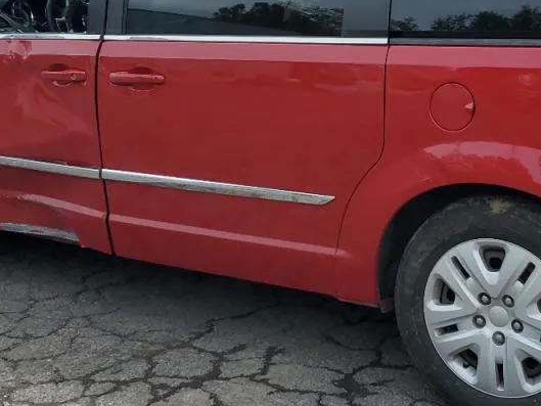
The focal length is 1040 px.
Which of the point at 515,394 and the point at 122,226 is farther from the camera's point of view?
the point at 122,226

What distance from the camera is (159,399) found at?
3.57 m

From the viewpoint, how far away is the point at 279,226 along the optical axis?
3688 mm

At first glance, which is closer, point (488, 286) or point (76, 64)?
point (488, 286)

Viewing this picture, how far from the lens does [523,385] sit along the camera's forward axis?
3161 mm

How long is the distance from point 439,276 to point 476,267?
0.46ft

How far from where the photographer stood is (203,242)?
155 inches

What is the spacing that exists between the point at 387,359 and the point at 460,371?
56 cm

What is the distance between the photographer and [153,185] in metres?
3.98

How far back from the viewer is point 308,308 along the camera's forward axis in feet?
14.3

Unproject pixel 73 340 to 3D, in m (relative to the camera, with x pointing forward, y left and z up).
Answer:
(4.11, 0.75, -0.52)

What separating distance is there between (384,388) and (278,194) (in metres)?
0.76

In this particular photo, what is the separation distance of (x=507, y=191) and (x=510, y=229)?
13cm

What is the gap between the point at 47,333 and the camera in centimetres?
419

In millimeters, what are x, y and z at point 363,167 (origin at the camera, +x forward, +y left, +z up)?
(3380, -305, 117)

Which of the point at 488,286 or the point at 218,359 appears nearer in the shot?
the point at 488,286

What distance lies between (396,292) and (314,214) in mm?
404

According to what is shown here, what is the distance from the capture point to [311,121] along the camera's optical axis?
3465 mm

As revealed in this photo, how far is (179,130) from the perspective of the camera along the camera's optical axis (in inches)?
151

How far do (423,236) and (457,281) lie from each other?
0.18m

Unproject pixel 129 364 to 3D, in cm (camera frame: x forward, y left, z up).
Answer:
(386, 51, -58)
